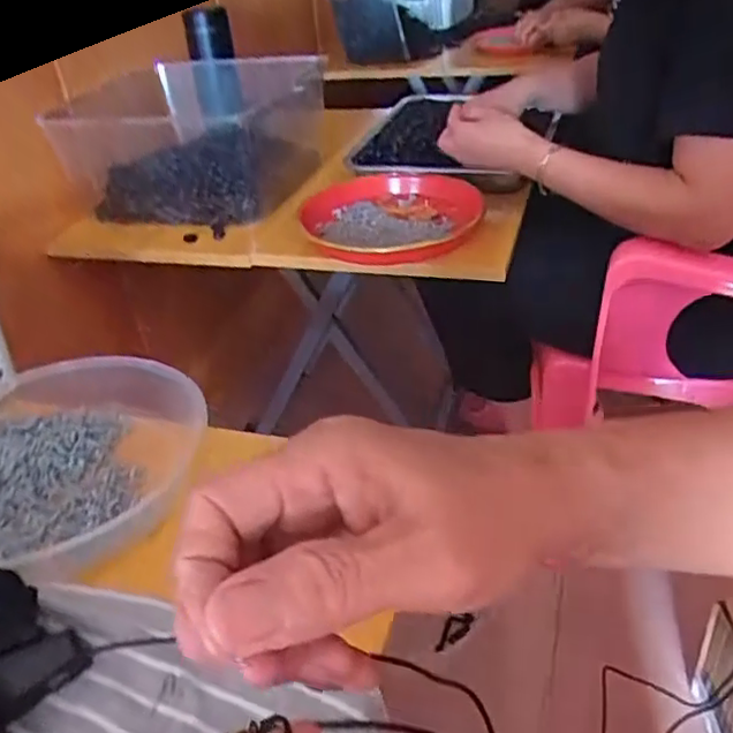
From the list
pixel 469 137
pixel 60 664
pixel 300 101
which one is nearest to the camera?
pixel 60 664

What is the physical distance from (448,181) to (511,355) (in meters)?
0.25

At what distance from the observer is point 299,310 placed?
102.4cm

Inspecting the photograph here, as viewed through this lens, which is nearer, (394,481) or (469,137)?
(394,481)

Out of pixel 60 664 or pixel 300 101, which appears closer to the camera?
pixel 60 664

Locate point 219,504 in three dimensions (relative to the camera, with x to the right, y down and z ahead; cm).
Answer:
(-4.0, 3.8, 19.5)

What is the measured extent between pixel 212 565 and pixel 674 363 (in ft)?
2.61

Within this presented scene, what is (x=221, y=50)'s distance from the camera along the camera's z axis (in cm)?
109.0

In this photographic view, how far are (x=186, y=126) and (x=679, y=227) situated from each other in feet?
2.54

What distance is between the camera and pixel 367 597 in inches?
7.17

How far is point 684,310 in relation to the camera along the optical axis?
78.7cm

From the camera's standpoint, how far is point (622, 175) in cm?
71.2

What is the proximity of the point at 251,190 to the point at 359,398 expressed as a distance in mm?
381

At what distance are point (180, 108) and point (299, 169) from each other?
28.6 centimetres

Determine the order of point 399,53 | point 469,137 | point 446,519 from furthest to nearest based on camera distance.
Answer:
point 399,53, point 469,137, point 446,519

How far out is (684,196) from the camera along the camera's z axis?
700 millimetres

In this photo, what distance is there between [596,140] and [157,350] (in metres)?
0.75

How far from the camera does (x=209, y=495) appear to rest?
0.20 meters

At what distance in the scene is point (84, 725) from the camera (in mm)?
375

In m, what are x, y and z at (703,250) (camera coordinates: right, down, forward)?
(0.353, -0.121, 0.744)

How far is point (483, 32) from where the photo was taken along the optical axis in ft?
5.82

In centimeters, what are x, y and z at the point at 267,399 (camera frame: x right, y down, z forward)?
(-16.4, 5.5, 118.1)

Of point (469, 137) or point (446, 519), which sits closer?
point (446, 519)
